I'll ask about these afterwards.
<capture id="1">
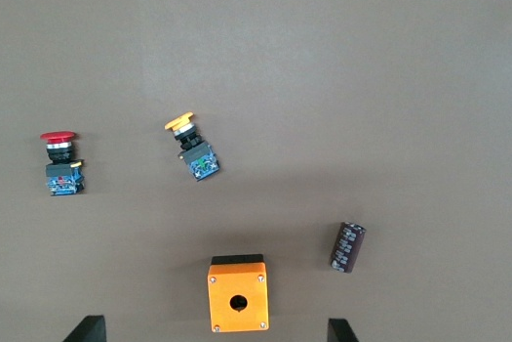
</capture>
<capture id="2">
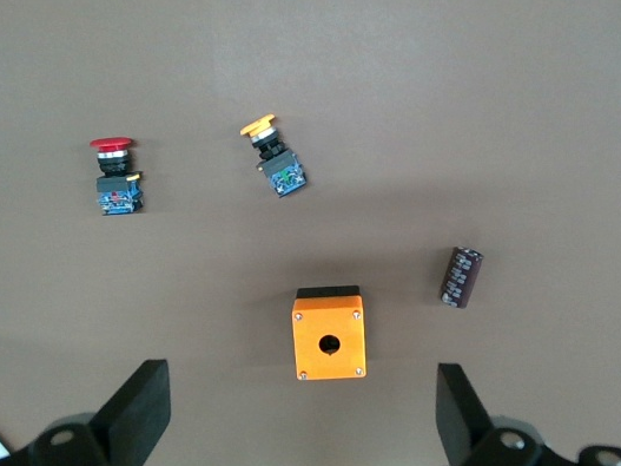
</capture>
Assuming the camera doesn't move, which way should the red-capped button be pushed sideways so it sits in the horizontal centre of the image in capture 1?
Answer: right
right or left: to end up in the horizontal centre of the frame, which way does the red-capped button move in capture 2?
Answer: right
